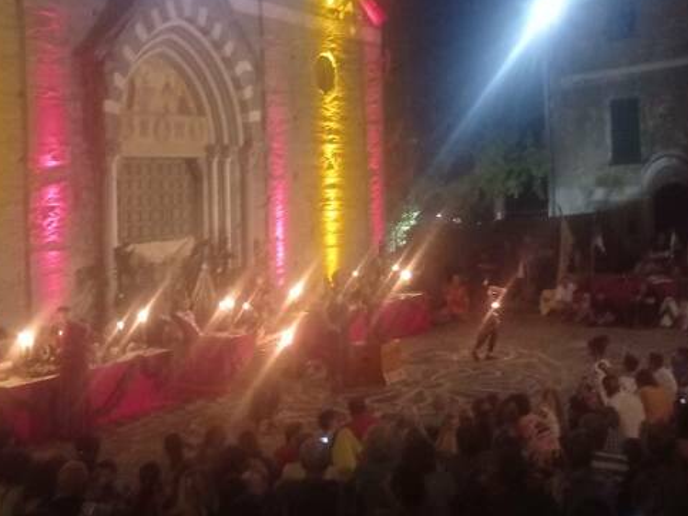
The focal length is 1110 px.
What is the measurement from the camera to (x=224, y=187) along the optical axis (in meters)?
20.9

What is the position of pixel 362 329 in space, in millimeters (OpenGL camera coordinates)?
(293, -1128, -17652)

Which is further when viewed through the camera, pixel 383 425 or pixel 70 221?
pixel 70 221

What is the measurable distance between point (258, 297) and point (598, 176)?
1718 centimetres

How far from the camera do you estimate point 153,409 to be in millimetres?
15832

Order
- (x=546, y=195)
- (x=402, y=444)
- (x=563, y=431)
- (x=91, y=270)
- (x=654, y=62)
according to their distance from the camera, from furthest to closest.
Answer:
(x=546, y=195)
(x=654, y=62)
(x=91, y=270)
(x=563, y=431)
(x=402, y=444)

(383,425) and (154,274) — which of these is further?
(154,274)

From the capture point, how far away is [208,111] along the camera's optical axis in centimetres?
2059

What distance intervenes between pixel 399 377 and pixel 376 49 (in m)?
10.1

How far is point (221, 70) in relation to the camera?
20.4 meters

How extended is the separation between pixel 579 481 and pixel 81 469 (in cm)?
299

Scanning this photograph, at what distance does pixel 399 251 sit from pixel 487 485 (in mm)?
23679

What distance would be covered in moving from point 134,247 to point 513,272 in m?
10.6

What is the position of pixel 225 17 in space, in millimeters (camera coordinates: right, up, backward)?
(-2162, 4391, -20117)

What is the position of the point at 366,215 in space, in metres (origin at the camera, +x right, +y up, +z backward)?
(0.51, 0.94, -24.74)

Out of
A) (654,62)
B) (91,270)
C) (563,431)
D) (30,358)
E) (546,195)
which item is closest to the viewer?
(563,431)

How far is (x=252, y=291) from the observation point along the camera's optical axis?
2066 cm

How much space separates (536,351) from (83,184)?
8205 mm

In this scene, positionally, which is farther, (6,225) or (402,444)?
(6,225)

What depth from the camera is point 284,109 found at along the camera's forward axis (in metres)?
22.4

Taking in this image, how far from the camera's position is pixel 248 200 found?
21.2m

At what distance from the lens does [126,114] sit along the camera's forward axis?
61.1 feet

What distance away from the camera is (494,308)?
18.2 m
